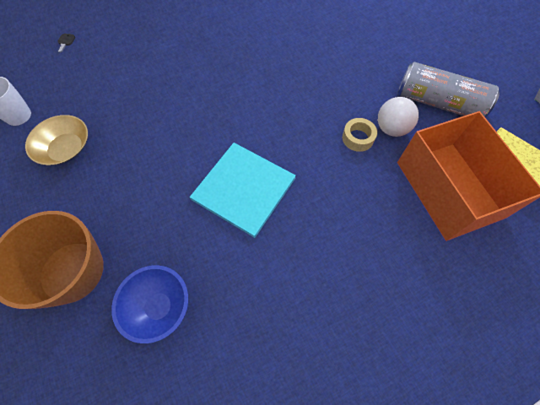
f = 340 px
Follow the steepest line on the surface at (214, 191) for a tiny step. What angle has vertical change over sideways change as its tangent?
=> 0 degrees
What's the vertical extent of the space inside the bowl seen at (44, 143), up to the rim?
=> 2.0 centimetres
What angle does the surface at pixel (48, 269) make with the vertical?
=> 89 degrees
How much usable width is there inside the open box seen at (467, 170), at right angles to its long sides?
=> 9.2 centimetres
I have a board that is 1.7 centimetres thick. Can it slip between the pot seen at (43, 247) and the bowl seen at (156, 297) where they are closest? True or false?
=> true
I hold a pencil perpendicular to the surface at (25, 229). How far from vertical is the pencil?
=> 81 degrees
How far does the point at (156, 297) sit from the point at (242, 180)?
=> 19.0 centimetres
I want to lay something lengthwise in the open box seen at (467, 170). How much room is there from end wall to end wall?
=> 12.7 centimetres
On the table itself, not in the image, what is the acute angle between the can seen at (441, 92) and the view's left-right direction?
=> 24 degrees
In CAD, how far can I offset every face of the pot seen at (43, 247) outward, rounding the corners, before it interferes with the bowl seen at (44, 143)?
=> 10.3 centimetres
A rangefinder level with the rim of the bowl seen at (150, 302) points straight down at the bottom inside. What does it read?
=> 2.8 centimetres
